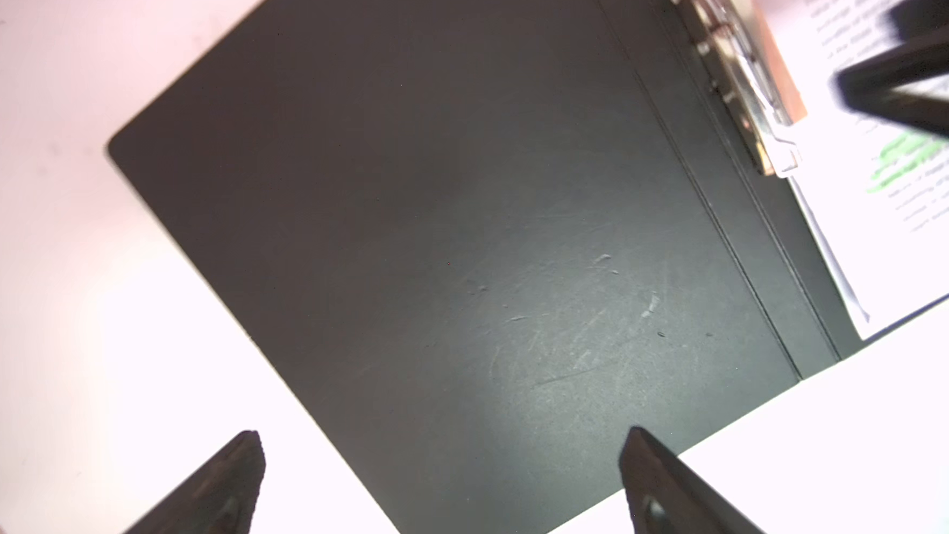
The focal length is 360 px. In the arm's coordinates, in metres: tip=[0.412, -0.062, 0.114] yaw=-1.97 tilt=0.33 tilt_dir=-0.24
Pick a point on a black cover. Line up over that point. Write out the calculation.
Black cover: at (419, 183)
Going straight down, the gripper lands at: (441, 321)
Error right in the picture ≈ -0.012 m
Error up in the picture ≈ 0.069 m
Picture right, in the arm's axes = (cos(yaw), sin(yaw)) = (cos(-1.97), sin(-1.97)) = (-0.389, -0.921)
Picture up, in the arm's axes = (-sin(yaw), cos(yaw)) = (0.921, -0.389)
Move = error right × picture right + error up × picture up = -0.012 × (-0.389, -0.921) + 0.069 × (0.921, -0.389) = (0.068, -0.016) m
New position = tip + move = (0.412, -0.062) + (0.068, -0.016) = (0.480, -0.078) m
Length of the move = √(0.068² + (-0.016)²) = 0.070 m
Lined up already (within 0.02 m)? 0.070 ≥ 0.02, so no
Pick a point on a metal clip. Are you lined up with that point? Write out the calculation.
Metal clip: at (738, 72)
Going straight down, the gripper lands at: (441, 321)
Error right in the picture ≈ 0.137 m
Error up in the picture ≈ 0.116 m
Picture right, in the arm's axes = (cos(yaw), sin(yaw)) = (cos(-1.97), sin(-1.97)) = (-0.389, -0.921)
Picture up, in the arm's axes = (-sin(yaw), cos(yaw)) = (0.921, -0.389)
Move = error right × picture right + error up × picture up = 0.137 × (-0.389, -0.921) + 0.116 × (0.921, -0.389) = (0.054, -0.171) m
New position = tip + move = (0.412, -0.062) + (0.054, -0.171) = (0.466, -0.233) m
Length of the move = √(0.054² + (-0.171)²) = 0.179 m
Lined up (within 0.02 m)? 0.179 ≥ 0.02, so no
